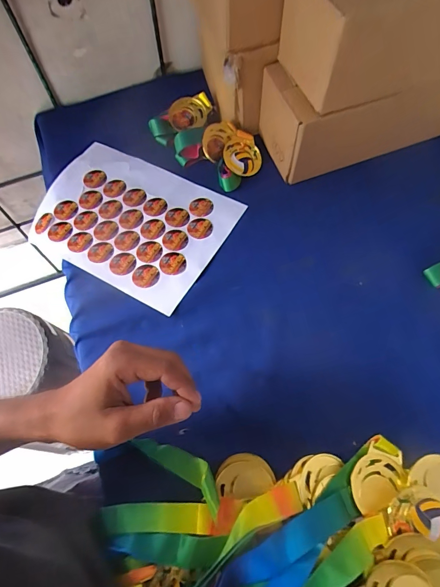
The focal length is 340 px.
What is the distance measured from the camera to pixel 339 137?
47.4cm

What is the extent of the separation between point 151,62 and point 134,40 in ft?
0.35

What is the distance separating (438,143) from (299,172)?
235 mm

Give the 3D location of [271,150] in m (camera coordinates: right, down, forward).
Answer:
(0.081, -0.224, 0.534)

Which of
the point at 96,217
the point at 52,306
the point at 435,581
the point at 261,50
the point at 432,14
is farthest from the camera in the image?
the point at 52,306

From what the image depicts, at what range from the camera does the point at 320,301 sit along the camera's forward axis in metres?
0.45

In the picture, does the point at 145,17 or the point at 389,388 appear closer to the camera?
the point at 389,388

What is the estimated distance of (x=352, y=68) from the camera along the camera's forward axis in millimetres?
377

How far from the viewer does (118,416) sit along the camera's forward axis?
0.866 ft

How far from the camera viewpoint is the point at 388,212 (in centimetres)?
48.9

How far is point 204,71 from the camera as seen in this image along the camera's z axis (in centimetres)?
67.6

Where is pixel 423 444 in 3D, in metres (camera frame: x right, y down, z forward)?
(0.226, 0.167, 0.375)

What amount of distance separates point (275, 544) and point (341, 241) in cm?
36.8

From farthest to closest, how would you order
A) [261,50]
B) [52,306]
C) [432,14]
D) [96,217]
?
[52,306] → [96,217] → [261,50] → [432,14]

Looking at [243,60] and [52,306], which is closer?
[243,60]

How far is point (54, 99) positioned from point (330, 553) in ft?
2.62

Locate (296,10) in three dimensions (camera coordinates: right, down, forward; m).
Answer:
(0.093, -0.344, 0.413)

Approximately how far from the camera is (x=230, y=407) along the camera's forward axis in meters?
0.40

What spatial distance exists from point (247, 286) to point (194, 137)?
0.829 ft

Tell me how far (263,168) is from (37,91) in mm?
431

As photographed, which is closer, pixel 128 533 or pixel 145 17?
pixel 128 533

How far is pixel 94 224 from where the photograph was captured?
513 millimetres

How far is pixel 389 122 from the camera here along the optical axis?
472 mm
